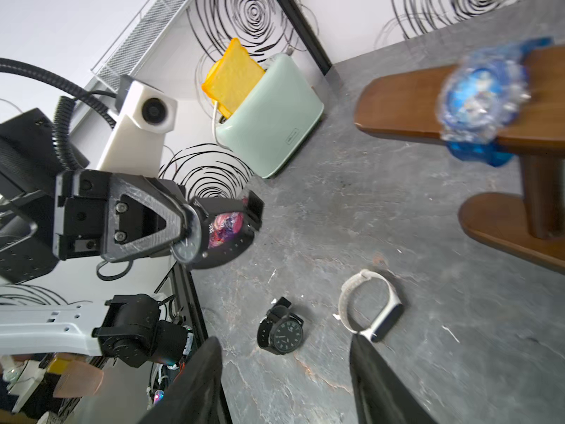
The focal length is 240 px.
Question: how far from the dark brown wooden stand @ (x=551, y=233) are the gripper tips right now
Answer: Close to 226 mm.

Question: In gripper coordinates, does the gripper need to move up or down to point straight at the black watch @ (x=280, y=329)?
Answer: Move the gripper down.

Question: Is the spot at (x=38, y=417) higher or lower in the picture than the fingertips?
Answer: The spot at (x=38, y=417) is lower in the picture.

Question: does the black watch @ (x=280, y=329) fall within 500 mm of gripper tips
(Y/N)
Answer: Y

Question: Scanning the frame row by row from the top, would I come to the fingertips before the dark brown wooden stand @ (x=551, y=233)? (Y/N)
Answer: N.

